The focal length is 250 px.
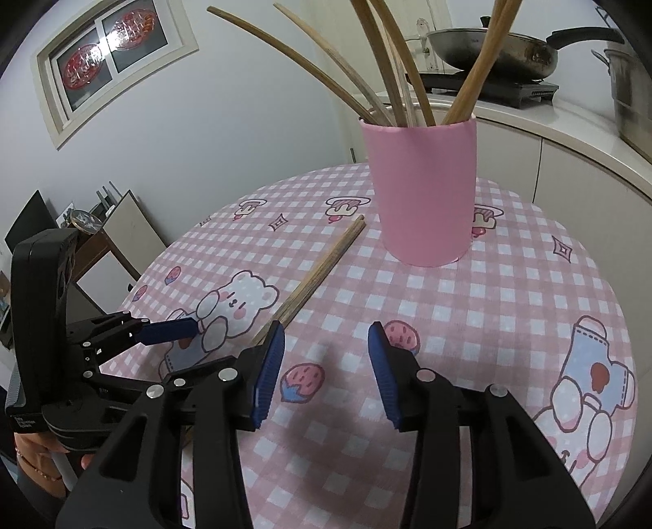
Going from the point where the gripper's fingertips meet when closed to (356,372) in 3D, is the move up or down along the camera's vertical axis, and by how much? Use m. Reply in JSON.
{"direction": "down", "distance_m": 0.028}

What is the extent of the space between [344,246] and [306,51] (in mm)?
1602

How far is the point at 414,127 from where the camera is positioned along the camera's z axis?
0.370 ft

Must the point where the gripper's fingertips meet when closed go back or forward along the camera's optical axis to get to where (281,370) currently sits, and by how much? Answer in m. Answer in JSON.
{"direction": "forward", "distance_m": 0.028}

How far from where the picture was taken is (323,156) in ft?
5.323

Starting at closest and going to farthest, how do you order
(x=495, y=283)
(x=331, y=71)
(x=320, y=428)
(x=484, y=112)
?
(x=320, y=428)
(x=495, y=283)
(x=484, y=112)
(x=331, y=71)

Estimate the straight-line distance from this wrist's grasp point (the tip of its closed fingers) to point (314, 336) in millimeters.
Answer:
43

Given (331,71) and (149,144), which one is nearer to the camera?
(149,144)

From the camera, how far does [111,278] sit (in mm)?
774

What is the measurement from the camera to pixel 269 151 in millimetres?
1445

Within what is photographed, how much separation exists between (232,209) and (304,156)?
1364 millimetres

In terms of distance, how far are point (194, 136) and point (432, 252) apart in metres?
1.492

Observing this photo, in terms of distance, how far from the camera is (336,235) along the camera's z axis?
0.791 feet

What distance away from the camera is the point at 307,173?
14.77 inches

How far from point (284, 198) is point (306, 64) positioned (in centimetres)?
21.9

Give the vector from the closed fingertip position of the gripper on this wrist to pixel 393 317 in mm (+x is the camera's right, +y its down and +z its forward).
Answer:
(45, -2, 34)

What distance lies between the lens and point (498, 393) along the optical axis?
62mm

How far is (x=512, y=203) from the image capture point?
0.204m

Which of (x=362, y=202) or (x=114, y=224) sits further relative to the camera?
(x=114, y=224)

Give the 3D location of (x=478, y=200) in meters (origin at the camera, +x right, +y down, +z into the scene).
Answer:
(0.161, -0.069, 0.222)

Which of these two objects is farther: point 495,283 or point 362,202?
point 362,202

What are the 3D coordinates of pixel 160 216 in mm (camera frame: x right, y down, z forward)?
(-1020, -307, 1310)

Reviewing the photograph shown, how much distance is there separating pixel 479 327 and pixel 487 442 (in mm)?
103

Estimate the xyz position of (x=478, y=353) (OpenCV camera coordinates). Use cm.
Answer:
(9.3, 5.3, 12.5)

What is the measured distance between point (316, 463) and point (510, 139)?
430 mm

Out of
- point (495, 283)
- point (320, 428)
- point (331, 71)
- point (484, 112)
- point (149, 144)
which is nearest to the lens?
point (320, 428)

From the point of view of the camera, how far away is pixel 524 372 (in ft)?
0.340
